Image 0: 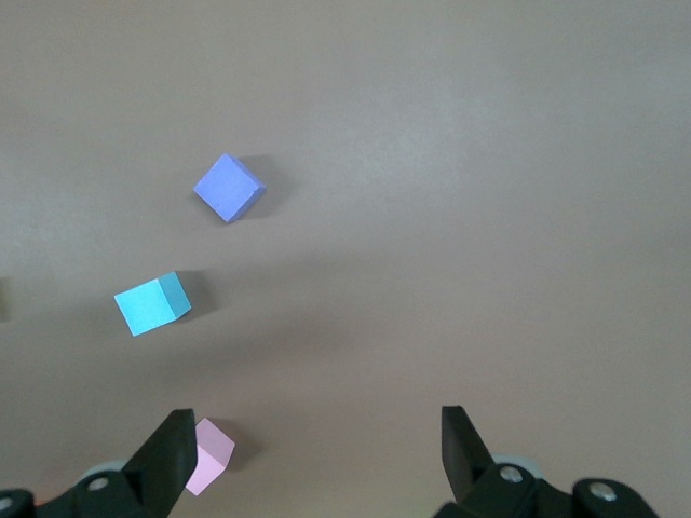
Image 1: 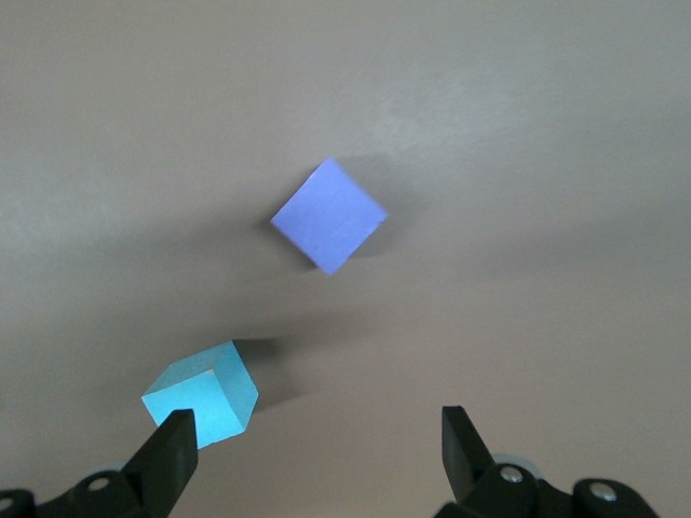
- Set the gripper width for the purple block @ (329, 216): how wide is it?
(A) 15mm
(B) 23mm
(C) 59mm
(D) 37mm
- (C) 59mm
